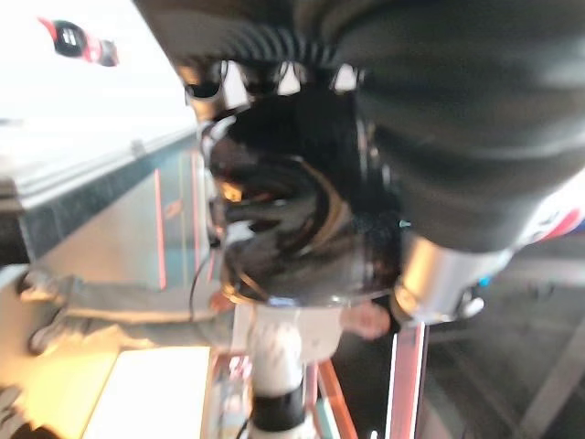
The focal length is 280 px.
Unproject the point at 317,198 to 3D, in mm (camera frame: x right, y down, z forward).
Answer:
(5, -10, 75)

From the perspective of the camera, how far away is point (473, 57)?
36 mm

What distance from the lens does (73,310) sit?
3.314ft

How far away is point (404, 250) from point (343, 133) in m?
0.034

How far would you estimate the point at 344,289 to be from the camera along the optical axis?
0.077m

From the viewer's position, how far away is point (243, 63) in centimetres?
7.7

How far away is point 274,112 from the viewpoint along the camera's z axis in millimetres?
77

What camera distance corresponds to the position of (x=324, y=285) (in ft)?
0.252

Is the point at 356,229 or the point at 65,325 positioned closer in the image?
the point at 356,229

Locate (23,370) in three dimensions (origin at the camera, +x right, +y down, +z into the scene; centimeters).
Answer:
(-104.7, 51.3, 107.5)

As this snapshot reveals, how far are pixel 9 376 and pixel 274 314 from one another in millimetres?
1338

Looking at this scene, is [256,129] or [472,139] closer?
[472,139]

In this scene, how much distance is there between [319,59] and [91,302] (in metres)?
1.218

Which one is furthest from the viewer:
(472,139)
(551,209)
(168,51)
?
(551,209)

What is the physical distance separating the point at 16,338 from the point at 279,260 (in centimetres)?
146.1

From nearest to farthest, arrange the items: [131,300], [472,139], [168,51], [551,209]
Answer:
[472,139] → [168,51] → [551,209] → [131,300]

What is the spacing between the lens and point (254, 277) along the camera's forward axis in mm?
78

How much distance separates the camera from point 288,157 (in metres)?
0.075

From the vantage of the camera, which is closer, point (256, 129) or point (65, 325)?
point (256, 129)

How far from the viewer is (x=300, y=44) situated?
64 millimetres

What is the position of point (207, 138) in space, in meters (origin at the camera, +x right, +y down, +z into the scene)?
(-0.025, -0.027, 0.079)
